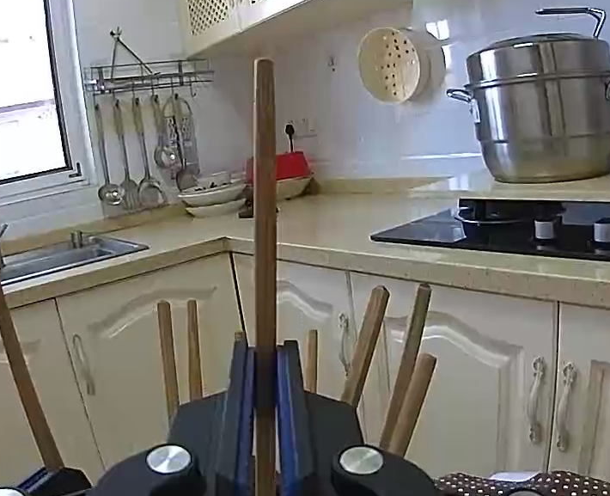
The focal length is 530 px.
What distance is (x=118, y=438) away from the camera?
1079mm

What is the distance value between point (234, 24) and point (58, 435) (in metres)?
1.142

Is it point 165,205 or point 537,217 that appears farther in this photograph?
point 165,205

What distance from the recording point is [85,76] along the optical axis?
1445mm

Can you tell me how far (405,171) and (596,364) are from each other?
99.7 centimetres

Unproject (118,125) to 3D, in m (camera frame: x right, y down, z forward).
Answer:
(-0.575, -0.382, 1.548)

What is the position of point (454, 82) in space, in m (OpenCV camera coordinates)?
(0.383, -0.414, 1.266)

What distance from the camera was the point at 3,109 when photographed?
4.543ft

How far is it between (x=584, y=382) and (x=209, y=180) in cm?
137.5

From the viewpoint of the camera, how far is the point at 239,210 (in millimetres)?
1648

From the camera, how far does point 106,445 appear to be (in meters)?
1.061

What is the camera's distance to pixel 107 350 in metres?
1.045

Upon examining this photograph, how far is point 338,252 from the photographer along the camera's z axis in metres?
0.953

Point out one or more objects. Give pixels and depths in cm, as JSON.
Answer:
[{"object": "steel pot", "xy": [541, 114], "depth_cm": 73.5}, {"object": "black hob", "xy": [606, 230], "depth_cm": 62.9}]

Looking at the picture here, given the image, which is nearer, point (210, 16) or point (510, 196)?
point (510, 196)

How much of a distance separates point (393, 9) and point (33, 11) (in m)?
1.098

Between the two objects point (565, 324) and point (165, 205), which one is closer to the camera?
point (565, 324)

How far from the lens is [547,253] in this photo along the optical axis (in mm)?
646
